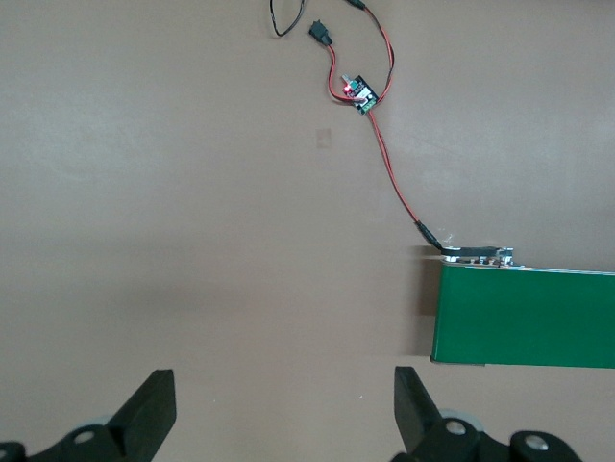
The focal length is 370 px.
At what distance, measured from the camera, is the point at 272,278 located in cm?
60.8

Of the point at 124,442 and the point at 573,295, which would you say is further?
the point at 573,295

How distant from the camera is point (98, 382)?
0.62 meters

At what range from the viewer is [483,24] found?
22.28 inches

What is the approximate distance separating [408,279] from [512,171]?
0.791 feet

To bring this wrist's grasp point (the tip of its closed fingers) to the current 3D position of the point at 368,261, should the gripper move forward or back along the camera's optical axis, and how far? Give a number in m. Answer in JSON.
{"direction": "forward", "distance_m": 0.446}

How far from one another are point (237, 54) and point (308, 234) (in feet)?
0.97

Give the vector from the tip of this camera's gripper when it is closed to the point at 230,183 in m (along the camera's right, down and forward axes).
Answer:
(-0.116, -0.143, 0.421)

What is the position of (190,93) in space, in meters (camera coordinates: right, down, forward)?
(-0.183, -0.215, 0.565)

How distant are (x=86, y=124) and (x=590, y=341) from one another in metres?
0.84

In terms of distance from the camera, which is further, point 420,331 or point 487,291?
point 420,331

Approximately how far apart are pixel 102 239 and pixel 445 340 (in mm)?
557

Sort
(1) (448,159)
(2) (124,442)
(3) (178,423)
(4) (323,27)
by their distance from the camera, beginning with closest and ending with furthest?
1. (2) (124,442)
2. (4) (323,27)
3. (1) (448,159)
4. (3) (178,423)

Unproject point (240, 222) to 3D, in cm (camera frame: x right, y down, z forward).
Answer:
(-11.1, -1.9, 59.4)

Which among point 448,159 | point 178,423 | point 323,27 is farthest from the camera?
point 178,423

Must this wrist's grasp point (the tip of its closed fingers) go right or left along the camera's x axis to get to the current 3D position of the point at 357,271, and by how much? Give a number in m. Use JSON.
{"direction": "right", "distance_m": 0.088}

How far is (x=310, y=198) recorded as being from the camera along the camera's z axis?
0.59m

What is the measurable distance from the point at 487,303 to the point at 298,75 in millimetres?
447

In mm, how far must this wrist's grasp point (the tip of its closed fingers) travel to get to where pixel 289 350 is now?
480

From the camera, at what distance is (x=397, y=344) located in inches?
24.83

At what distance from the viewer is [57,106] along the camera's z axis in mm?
560

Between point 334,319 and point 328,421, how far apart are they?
186 millimetres

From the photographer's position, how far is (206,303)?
0.61 m

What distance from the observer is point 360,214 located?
599mm

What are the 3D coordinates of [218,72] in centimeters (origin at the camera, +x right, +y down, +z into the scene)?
(-13.9, -24.6, 56.2)

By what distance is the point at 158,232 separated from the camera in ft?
1.94

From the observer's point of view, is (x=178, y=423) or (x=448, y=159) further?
(x=178, y=423)
